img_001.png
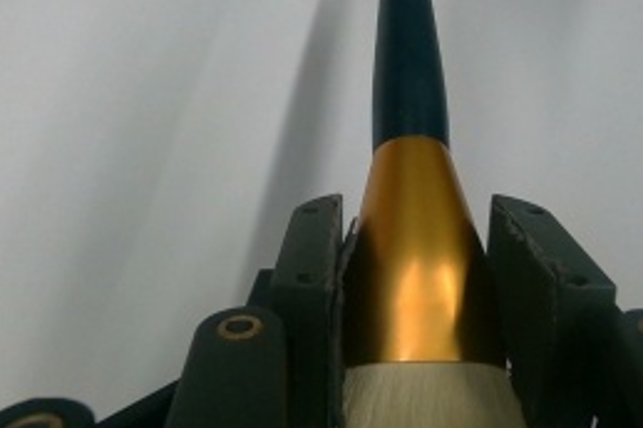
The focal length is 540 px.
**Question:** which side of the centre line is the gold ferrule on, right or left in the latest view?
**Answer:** Right.

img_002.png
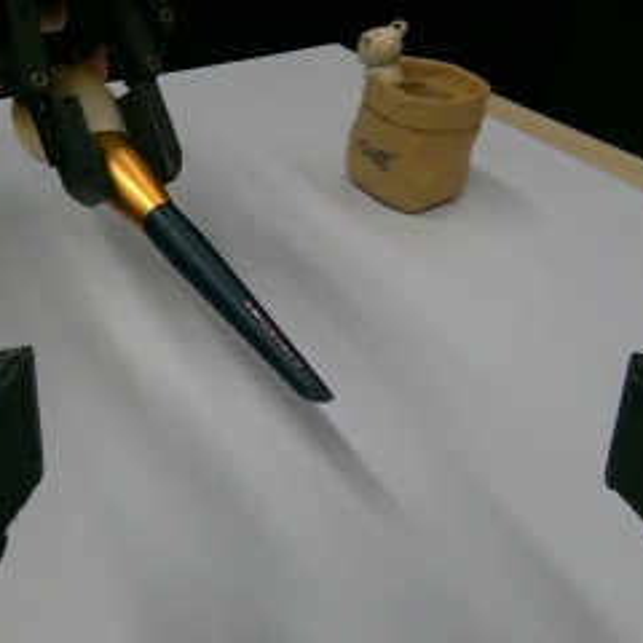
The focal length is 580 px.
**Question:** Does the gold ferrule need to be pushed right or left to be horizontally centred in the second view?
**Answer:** Right.

